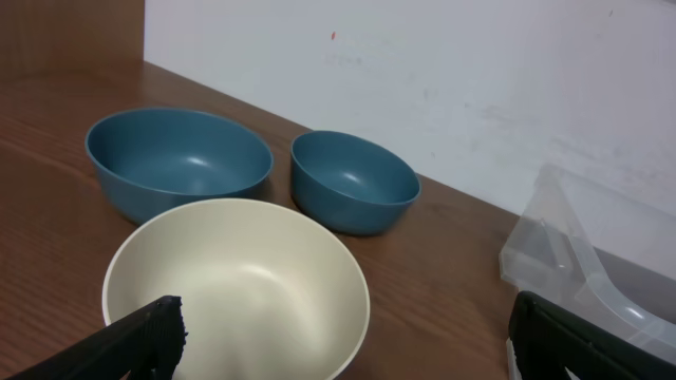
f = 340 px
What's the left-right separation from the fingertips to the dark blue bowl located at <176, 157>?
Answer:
left by 19.3 cm
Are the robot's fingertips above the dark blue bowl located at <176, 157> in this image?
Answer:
no
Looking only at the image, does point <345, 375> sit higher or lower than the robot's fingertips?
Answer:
lower
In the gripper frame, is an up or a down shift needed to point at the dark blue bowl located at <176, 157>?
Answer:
down
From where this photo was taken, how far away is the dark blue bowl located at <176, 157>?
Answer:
40.3 cm
